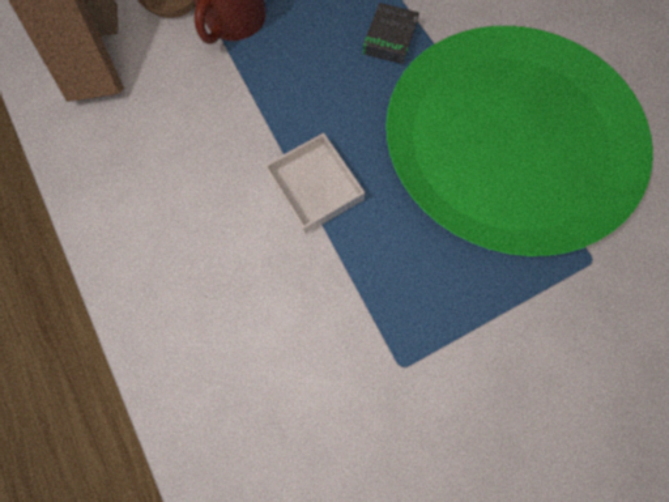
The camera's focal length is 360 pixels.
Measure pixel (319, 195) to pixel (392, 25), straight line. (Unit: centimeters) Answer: 20.1 centimetres
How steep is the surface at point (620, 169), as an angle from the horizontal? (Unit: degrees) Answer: 25°
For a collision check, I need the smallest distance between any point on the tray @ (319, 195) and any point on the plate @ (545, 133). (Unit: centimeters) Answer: 3.5 centimetres
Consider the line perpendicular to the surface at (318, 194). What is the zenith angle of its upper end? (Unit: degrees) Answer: 0°
